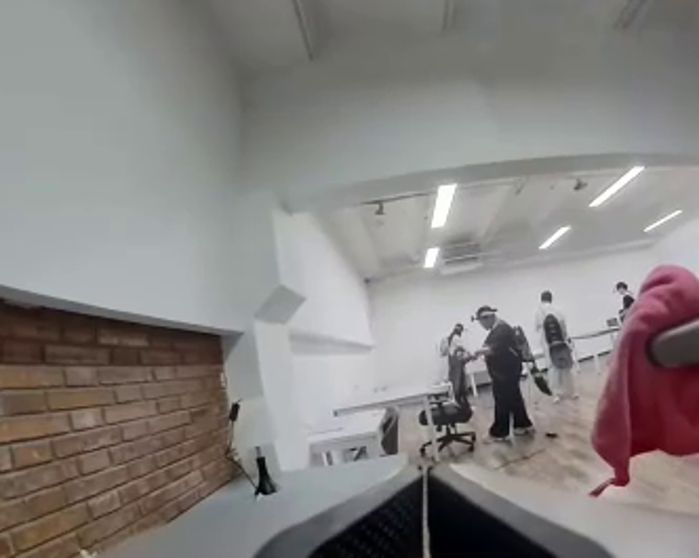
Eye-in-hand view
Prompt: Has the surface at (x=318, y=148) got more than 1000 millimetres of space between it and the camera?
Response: Yes.

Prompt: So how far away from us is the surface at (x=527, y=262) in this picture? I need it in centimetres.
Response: That's 468.4 centimetres.

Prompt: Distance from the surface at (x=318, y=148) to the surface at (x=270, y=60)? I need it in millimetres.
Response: Approximately 747 millimetres.

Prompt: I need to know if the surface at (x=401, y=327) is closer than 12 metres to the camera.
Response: Yes.

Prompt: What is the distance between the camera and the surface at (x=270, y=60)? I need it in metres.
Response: The surface at (x=270, y=60) sits about 1.867 metres away.

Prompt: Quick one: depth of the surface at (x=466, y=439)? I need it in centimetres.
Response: Close to 316.0 centimetres.

